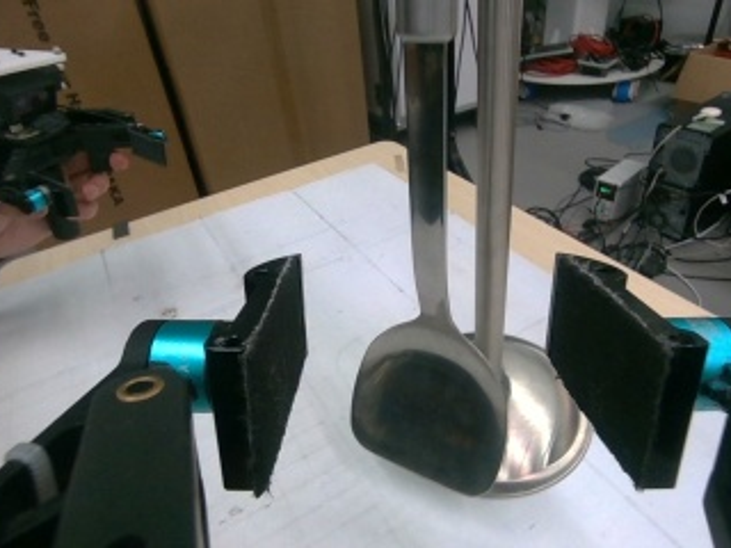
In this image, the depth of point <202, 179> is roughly 211 centimetres.
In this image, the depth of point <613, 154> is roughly 218 centimetres.
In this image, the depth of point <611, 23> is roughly 295 centimetres.
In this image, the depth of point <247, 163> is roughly 206 centimetres.
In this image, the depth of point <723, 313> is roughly 133 centimetres.
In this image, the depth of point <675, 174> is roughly 151 centimetres.
